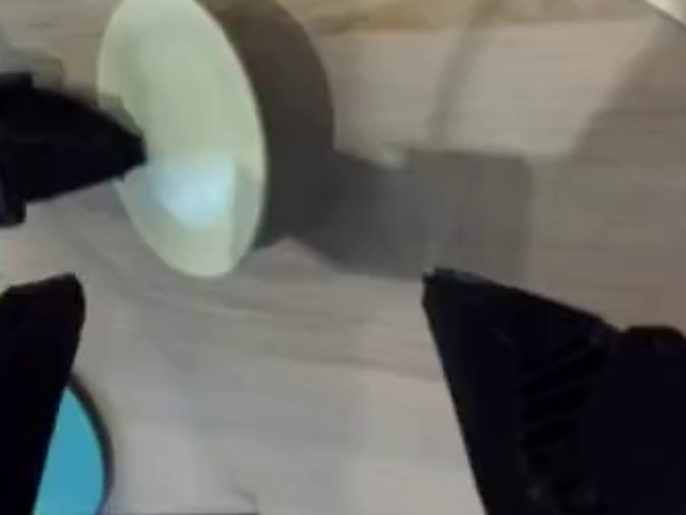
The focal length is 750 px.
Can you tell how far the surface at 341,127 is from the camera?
It's 0.293 m away.

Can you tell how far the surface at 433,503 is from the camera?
It's 0.330 m away.

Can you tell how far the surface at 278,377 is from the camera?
It's 0.337 m away.

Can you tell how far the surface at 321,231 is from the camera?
It's 0.309 m away.

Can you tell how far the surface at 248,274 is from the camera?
It's 0.327 m away.

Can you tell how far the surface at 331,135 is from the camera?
It's 0.296 m away.

